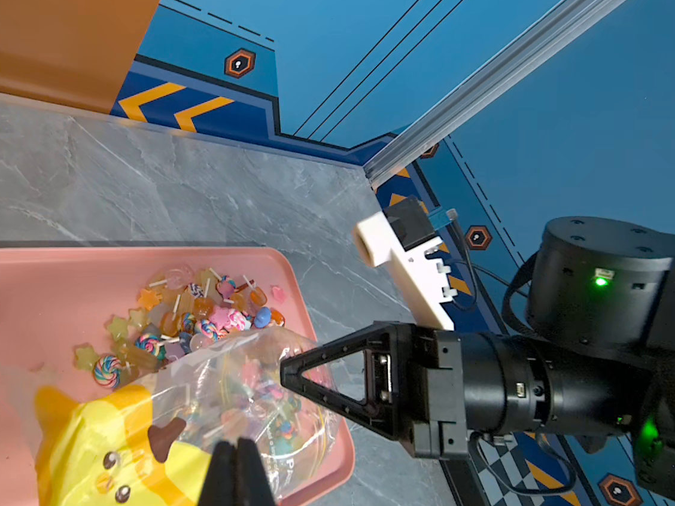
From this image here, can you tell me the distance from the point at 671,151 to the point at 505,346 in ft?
1.773

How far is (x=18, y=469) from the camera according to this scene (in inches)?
9.81

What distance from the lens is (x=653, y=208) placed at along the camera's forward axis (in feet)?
2.234

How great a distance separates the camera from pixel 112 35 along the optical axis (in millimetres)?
386

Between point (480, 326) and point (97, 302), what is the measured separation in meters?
0.674

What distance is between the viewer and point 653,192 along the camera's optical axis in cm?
68.0

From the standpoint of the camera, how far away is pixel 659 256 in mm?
251

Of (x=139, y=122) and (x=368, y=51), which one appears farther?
(x=368, y=51)

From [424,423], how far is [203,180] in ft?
1.299

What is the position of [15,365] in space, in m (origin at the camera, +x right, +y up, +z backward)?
(-0.252, -0.085, -0.270)

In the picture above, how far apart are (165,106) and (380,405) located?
449 millimetres

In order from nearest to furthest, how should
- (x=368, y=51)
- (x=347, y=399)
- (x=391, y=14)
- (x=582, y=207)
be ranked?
(x=347, y=399)
(x=391, y=14)
(x=368, y=51)
(x=582, y=207)

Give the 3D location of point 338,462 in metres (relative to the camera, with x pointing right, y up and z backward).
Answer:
(-0.005, -0.220, -0.477)

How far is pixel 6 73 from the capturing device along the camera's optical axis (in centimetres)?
35.9

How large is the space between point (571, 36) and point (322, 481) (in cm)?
71.0

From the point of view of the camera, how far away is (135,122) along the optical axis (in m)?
0.474

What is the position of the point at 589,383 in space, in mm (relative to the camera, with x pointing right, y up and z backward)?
(141, -71, -285)

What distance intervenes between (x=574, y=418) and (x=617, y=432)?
0.094 feet

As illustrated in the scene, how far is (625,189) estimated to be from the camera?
698 millimetres

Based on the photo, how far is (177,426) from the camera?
0.210 meters

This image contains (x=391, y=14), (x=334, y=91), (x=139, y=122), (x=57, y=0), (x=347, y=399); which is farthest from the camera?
(x=334, y=91)

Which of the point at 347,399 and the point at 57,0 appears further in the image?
the point at 57,0
